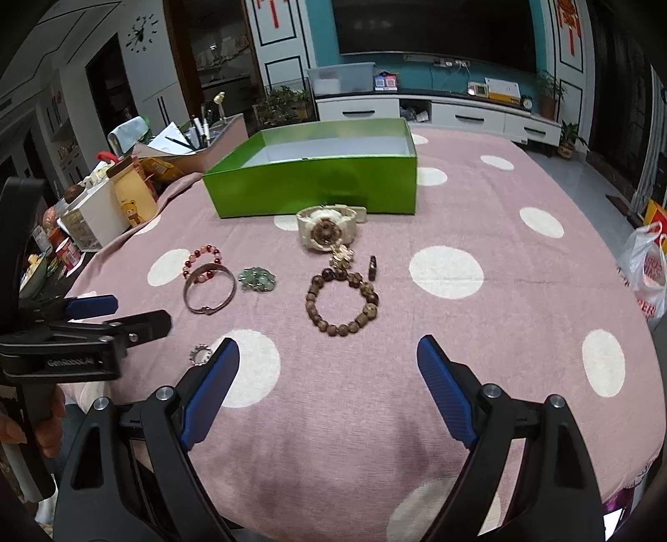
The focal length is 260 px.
**Question:** quick check: the spot at pixel column 542, row 210 or the spot at pixel column 521, row 343 closer to cam?
**Answer:** The spot at pixel column 521, row 343

**Question:** Which of the spot at pixel column 425, row 160 and the spot at pixel column 467, row 274 is at the greater distance from the camera?
**Answer:** The spot at pixel column 425, row 160

**Question:** What depth would a depth sensor at the camera report for the spot at pixel column 292, row 221 in inches?
**Answer:** 12.4 inches

**Question:** Would you say the spot at pixel column 527, row 156 is behind the spot at pixel column 236, row 312, depth-wise, from the camera's view? Answer yes or no.
**Answer:** Yes

